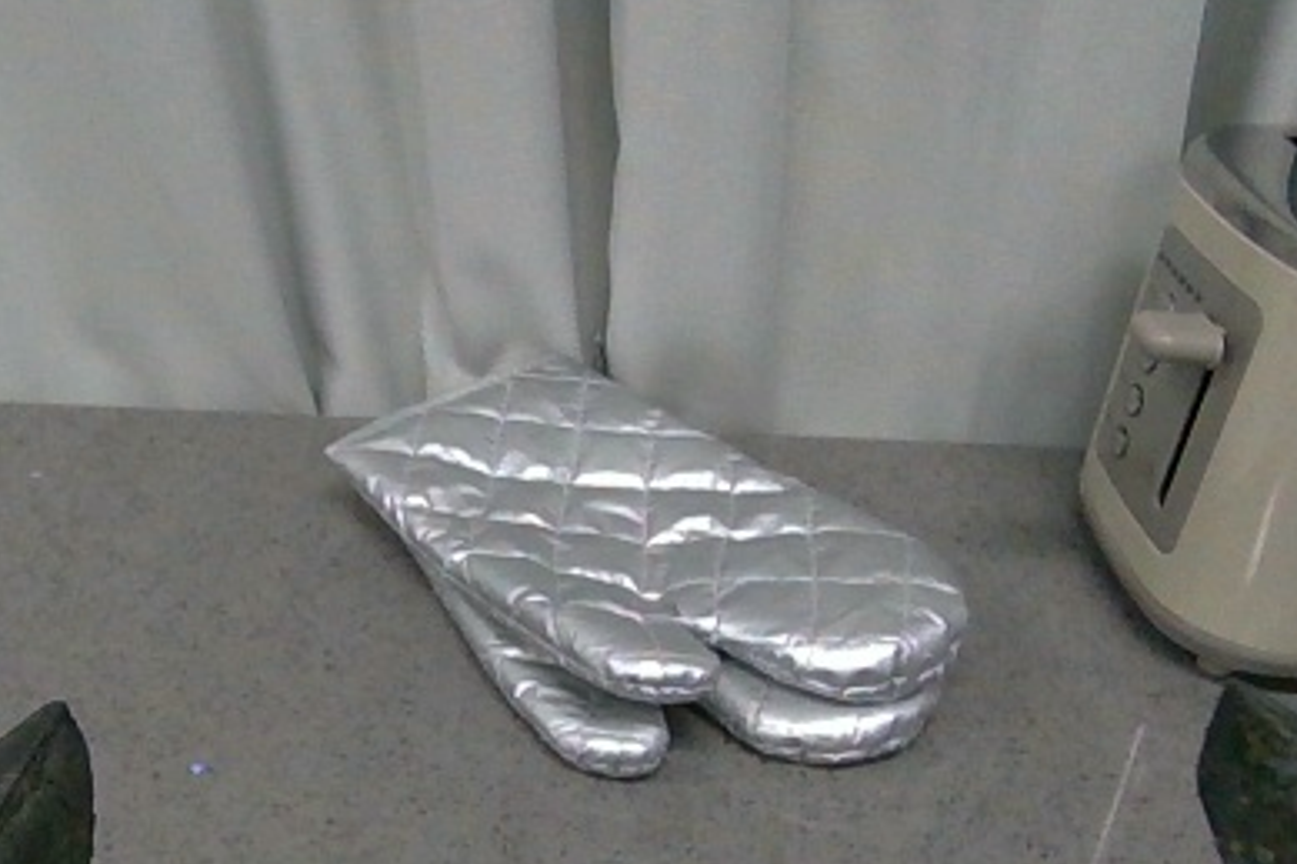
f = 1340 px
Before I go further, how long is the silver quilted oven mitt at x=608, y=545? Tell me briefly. Probably 10.9 inches.
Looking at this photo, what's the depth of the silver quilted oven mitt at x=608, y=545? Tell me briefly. The silver quilted oven mitt at x=608, y=545 sits about 22.1 inches away.
